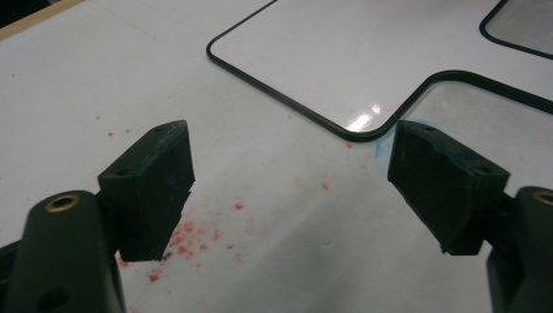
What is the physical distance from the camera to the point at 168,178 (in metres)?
0.09

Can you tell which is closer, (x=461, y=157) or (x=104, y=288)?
(x=104, y=288)

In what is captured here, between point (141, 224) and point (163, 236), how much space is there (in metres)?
0.01

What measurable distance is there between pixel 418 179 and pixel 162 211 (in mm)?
87

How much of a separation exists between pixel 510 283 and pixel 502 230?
0.01 meters

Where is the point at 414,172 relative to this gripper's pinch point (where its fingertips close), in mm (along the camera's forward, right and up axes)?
(-4, 46, -11)

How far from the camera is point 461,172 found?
0.08 m

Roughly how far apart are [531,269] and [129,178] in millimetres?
91

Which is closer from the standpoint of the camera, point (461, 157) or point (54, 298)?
point (54, 298)

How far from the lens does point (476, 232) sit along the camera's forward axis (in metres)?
0.08

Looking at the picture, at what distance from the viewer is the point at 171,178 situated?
89 millimetres

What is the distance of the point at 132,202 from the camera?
7.0 centimetres

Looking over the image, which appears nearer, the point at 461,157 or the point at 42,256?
the point at 42,256

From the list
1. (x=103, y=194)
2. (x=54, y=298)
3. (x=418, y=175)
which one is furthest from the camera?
(x=418, y=175)

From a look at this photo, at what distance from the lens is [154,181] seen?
0.08 m

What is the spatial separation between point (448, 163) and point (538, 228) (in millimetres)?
28

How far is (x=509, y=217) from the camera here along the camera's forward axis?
7.5cm

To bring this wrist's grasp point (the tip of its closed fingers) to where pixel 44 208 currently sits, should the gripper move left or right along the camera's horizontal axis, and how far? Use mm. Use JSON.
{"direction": "left", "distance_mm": 58}

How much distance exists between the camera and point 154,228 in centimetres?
7.8

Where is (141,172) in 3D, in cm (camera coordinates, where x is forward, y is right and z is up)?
(7.1, -3.4, -0.4)

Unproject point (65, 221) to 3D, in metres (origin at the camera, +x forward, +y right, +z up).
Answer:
(0.061, -0.045, -0.014)

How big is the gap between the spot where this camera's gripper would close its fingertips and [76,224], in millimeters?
70

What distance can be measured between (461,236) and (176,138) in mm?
94

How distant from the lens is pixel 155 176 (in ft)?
0.26

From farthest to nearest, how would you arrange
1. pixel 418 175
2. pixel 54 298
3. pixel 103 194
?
pixel 418 175
pixel 103 194
pixel 54 298

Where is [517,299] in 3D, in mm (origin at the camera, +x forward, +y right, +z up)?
(63, 54, -32)
